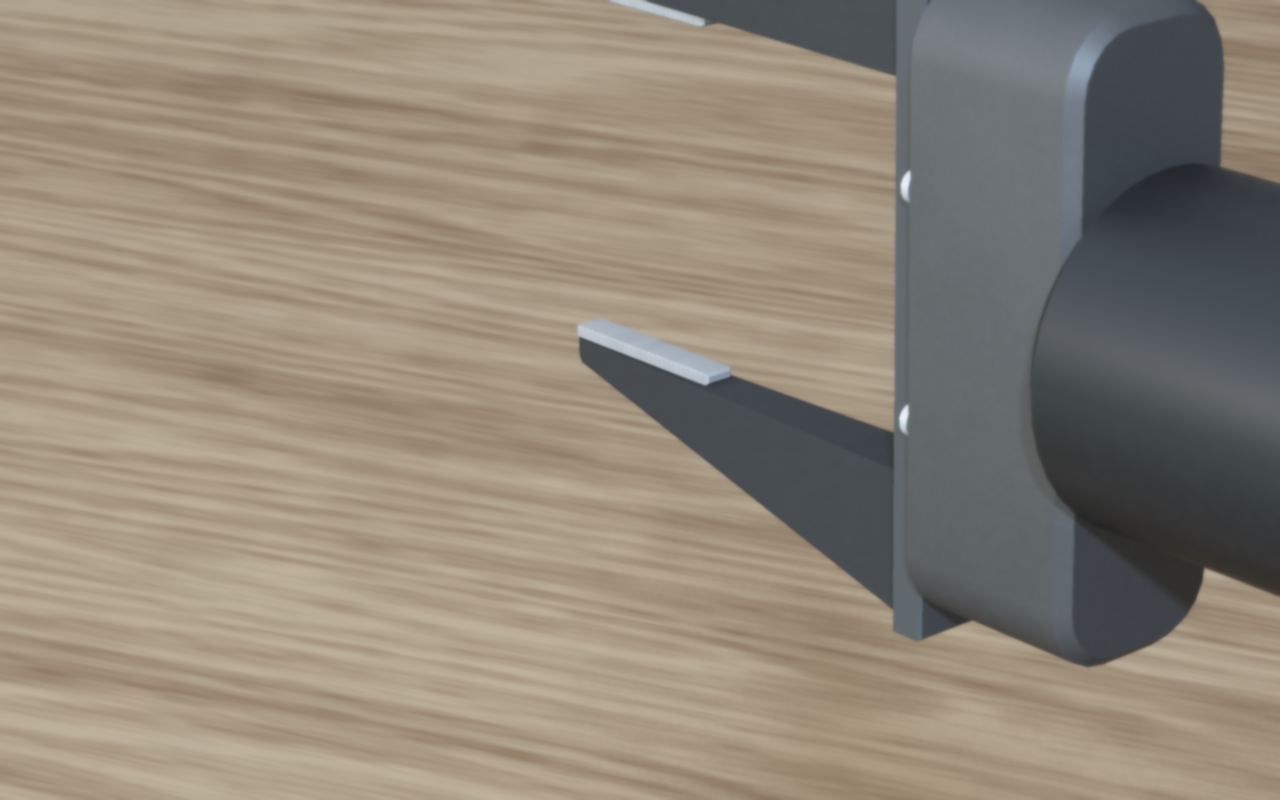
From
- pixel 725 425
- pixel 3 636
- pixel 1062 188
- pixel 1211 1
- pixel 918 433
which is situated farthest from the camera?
pixel 1211 1

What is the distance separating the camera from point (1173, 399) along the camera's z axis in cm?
45.5

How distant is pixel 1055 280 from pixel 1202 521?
3.9 centimetres

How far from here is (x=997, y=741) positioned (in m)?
1.704

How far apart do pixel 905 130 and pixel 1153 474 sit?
2.67 inches

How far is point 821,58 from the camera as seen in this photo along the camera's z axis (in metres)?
2.077

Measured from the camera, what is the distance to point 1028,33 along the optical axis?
18.78 inches

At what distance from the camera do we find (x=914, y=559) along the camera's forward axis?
515mm

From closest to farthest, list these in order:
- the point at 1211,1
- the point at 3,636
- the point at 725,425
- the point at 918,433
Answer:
1. the point at 918,433
2. the point at 725,425
3. the point at 3,636
4. the point at 1211,1

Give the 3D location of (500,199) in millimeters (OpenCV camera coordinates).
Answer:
(-77, -110, 2021)

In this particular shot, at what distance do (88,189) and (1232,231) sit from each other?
1656mm

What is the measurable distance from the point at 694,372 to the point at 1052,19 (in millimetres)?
109

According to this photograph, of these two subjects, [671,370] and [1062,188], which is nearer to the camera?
[1062,188]

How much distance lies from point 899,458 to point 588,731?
1228 millimetres

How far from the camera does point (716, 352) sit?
1.914 metres

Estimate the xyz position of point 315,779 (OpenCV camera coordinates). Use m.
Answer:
(-0.153, 0.179, 1.735)

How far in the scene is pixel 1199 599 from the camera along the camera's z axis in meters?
1.753

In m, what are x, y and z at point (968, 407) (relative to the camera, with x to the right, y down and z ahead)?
(0.045, 0.001, 0.499)

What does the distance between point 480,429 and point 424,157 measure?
0.224 meters

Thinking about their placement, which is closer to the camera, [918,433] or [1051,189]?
[1051,189]

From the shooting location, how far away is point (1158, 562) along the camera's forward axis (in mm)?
505

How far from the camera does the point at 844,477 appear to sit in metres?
0.539

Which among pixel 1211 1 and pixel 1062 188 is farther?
pixel 1211 1
